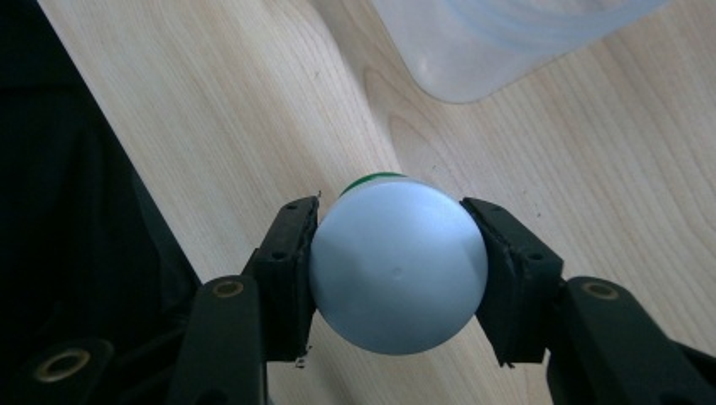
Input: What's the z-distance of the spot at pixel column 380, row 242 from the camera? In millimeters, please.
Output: around 80 millimeters
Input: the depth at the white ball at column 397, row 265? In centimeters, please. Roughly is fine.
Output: around 8 centimeters
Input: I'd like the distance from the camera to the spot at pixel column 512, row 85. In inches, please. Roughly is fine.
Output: around 7 inches
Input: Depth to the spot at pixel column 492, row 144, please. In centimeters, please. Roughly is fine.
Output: around 19 centimeters
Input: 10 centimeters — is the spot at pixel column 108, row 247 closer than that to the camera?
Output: no
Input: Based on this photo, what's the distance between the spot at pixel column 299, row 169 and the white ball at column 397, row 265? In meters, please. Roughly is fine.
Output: around 0.12 meters
